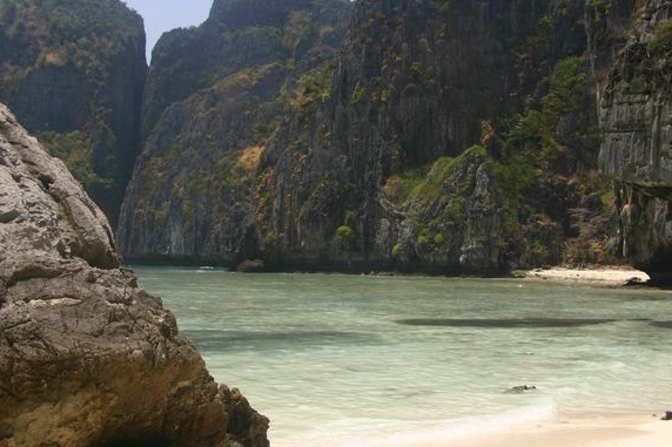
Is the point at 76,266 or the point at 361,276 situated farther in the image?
the point at 361,276

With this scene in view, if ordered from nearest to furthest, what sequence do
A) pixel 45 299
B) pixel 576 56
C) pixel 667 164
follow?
pixel 45 299 < pixel 667 164 < pixel 576 56

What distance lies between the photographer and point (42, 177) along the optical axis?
444 centimetres

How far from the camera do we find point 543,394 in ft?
31.5

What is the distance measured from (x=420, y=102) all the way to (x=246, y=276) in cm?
2315

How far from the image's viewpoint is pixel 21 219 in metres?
3.82

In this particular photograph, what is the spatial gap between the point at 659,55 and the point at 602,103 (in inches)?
110

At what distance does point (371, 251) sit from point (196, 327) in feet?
154

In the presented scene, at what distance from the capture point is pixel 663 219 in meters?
32.4

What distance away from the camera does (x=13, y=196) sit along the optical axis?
3.89 meters

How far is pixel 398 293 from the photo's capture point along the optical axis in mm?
35613

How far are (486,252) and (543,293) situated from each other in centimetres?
2240

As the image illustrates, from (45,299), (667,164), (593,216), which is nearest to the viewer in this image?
(45,299)

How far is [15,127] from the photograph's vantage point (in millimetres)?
4685

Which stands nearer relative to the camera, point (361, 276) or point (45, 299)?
point (45, 299)

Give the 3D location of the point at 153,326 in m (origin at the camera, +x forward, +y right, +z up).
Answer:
(3.94, -0.97, -0.55)

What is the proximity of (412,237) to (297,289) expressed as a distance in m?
22.5

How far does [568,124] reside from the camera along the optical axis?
64.7m

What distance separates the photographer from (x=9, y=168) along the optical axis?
4175 mm

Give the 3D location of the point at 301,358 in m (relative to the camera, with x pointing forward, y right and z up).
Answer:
(13.13, -0.61, -2.39)

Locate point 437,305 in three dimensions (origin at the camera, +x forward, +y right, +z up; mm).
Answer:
(27293, 3765, -3039)

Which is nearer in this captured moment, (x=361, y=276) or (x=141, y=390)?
(x=141, y=390)

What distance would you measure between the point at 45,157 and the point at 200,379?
1.72 metres
